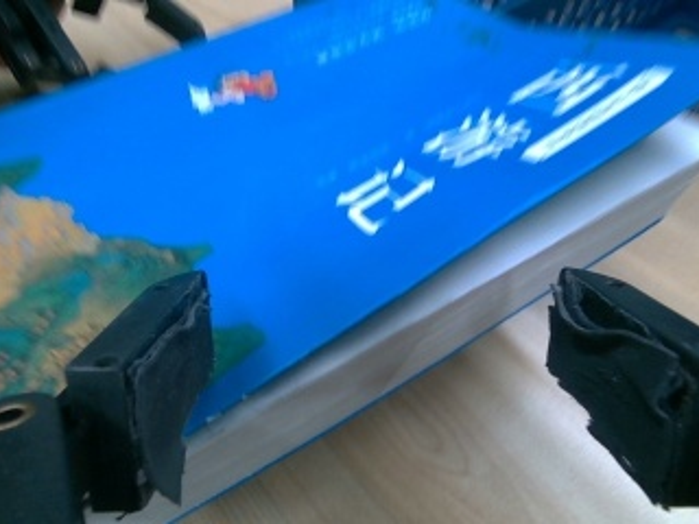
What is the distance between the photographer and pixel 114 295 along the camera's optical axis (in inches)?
5.31

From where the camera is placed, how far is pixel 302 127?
186 millimetres

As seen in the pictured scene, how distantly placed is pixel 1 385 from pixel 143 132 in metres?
0.12

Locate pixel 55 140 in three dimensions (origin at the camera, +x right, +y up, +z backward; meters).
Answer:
(-0.119, 0.049, -0.188)

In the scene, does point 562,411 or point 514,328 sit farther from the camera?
point 514,328

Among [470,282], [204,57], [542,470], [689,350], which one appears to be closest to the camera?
[689,350]

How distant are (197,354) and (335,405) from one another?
6.2 centimetres

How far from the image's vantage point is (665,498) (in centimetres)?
6.8

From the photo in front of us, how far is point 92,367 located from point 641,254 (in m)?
0.27

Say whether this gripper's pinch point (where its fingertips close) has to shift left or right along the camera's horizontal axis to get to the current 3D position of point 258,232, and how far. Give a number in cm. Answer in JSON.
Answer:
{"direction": "left", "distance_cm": 3.6}

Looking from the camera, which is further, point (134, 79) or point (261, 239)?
point (134, 79)

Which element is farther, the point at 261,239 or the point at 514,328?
the point at 514,328

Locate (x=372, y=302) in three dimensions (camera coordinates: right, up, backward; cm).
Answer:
(0.6, -1.1, -12.5)

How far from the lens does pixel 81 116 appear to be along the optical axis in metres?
0.20

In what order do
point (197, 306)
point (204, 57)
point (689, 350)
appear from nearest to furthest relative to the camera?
1. point (689, 350)
2. point (197, 306)
3. point (204, 57)

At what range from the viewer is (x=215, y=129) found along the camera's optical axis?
0.19 m

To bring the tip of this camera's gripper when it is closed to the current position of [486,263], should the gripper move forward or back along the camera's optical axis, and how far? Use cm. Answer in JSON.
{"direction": "forward", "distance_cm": 2.7}

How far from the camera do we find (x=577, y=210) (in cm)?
14.9

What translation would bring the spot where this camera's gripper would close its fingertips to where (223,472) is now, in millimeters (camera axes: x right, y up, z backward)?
(-41, -51, -17)

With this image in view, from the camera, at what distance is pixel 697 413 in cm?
6.4

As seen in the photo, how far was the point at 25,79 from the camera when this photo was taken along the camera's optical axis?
0.26 m

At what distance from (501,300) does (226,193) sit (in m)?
0.10

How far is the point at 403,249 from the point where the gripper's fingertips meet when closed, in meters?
0.03

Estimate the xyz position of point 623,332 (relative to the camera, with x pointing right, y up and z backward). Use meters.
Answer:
(0.042, -0.011, -0.073)

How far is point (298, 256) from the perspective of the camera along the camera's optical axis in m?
0.14

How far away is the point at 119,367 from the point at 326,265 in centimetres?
8.2
